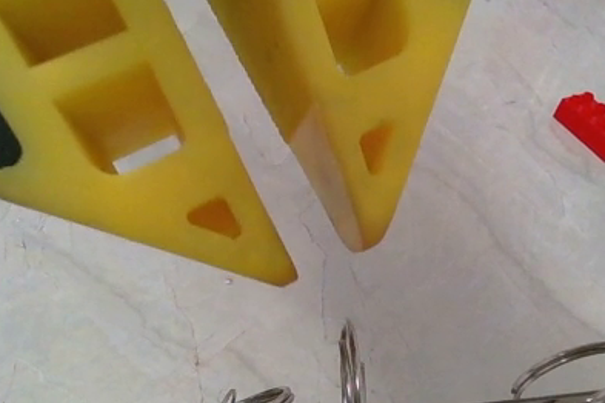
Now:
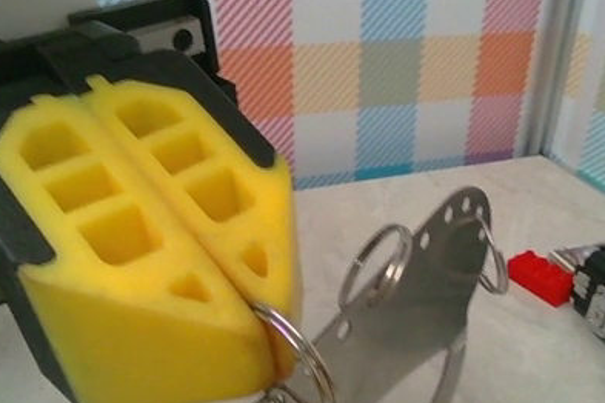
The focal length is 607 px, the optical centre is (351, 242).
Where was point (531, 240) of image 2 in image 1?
[586, 83]
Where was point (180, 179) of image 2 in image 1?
moved
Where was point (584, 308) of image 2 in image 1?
out of view
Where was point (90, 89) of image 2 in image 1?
moved
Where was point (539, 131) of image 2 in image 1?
out of view
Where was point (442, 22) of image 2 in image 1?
out of view
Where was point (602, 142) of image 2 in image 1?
out of view
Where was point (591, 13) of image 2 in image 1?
out of view
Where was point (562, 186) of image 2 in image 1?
out of view
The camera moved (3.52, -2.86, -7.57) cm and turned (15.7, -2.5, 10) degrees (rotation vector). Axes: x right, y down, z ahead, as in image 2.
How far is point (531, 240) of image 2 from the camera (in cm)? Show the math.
In image 1: (586, 83)
Lens distortion: small
Without the rotation = (586, 83) rotated by (-15.7, 2.5, -10) degrees = (590, 212)
Shift in x = 590 - 531 = 59 px
Pixels from centre = 590 - 351 = 239 px
Depth = (focal length · move right - pixels from centre · move ahead) / shift = (607 · 3.52 - 239 · (-7.57)) / 59 = (2136.64 - (-1809.23)) / 59 = 3945.87 / 59 = 66.9 cm
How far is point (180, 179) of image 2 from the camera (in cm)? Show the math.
In image 1: it moved, so can't triangulate
Depth ≈ 10.7 cm
